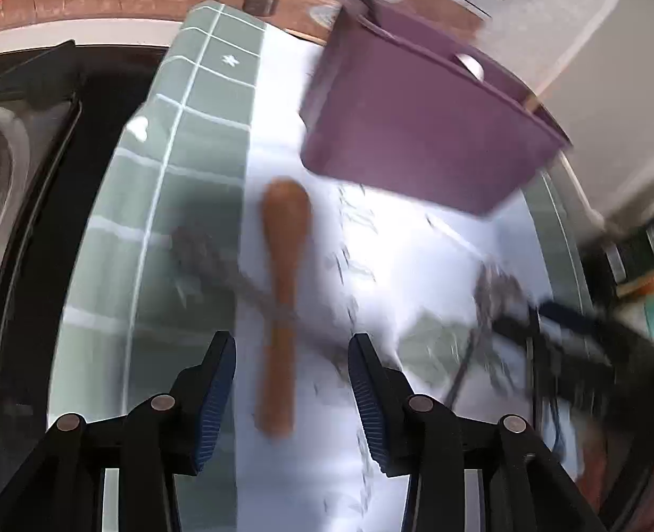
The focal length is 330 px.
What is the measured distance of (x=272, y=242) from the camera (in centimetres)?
17.9

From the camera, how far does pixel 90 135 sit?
0.501 feet

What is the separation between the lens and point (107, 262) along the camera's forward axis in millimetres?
126

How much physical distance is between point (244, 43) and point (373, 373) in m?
0.28

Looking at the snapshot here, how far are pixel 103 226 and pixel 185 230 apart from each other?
0.143 feet

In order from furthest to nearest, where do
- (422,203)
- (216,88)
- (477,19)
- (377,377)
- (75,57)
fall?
(477,19) → (422,203) → (216,88) → (75,57) → (377,377)

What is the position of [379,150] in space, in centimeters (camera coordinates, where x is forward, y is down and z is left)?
(19.1, -7.0, -3.3)

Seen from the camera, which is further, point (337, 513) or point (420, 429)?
point (337, 513)

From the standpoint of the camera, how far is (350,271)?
0.19 m

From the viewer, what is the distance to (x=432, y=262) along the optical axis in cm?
22.3

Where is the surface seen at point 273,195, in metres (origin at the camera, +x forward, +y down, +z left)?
(0.192, -0.042, 0.032)

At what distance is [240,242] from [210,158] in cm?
5.8

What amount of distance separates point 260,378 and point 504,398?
0.582 ft

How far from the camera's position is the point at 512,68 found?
33.3 cm

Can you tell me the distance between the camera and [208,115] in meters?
0.19

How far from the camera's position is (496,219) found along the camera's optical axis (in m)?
0.28

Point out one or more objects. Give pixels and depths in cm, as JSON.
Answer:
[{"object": "wooden spoon", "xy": [283, 288], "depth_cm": 17.1}, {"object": "purple bin", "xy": [427, 118], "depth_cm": 16.8}]

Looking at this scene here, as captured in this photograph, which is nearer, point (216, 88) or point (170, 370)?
point (170, 370)
